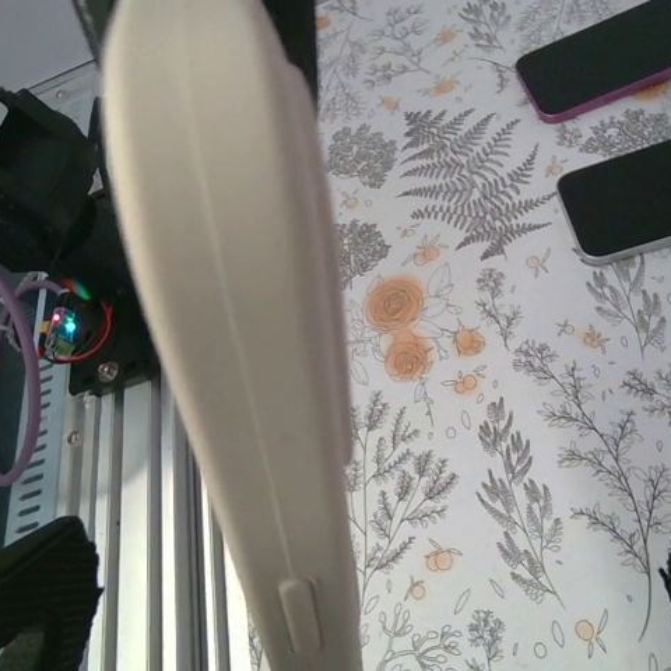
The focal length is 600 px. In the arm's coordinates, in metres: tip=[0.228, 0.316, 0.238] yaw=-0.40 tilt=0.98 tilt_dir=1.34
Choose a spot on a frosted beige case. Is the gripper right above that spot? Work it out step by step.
Frosted beige case: pixel (218, 181)
Where the gripper would land: (387, 554)
Error right in the picture ≈ 0.010 m, ignoring height (the point only appears left of the landing spot because of the viewpoint)
Error up in the picture ≈ 0.007 m
Picture right, in the arm's axes = (cos(yaw), sin(yaw)) = (cos(-0.40), sin(-0.40)) = (0.921, -0.389)
Picture up, in the arm's axes = (-sin(yaw), cos(yaw)) = (0.389, 0.921)
Move = error right · picture right + error up · picture up = 0.010 · (0.921, -0.389) + 0.007 · (0.389, 0.921) = (0.012, 0.003) m
Target = tip + move = (0.228, 0.316) + (0.012, 0.003) = (0.240, 0.319) m
Length of the move = √(0.012² + 0.003²) = 0.012 m
Lined up (within 0.02 m)? 0.012 < 0.02, so yes
